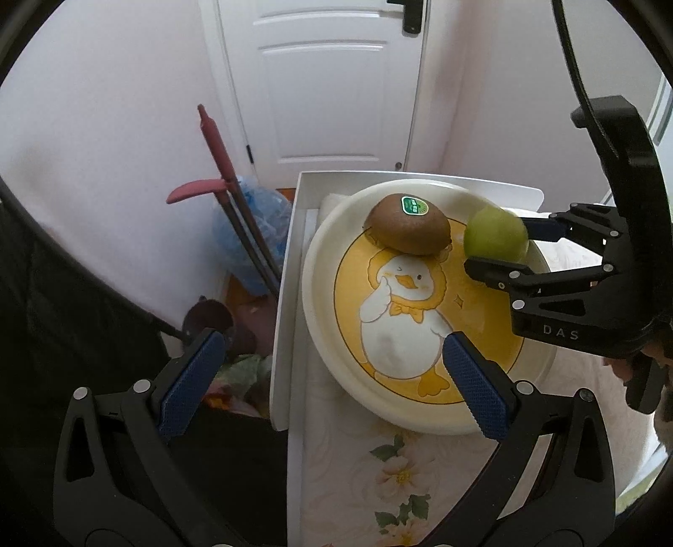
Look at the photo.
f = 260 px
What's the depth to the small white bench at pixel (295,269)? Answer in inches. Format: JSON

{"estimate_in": 6.7}

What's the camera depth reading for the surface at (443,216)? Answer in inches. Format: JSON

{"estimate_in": 7.4}

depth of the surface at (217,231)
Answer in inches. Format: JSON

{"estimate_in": 30.0}

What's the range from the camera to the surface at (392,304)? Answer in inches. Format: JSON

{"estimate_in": 7.1}

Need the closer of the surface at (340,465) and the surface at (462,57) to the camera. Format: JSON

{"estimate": "surface at (340,465)"}

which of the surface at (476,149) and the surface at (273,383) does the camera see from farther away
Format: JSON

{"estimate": "surface at (476,149)"}

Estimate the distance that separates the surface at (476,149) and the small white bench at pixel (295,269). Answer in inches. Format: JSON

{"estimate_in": 37.7}

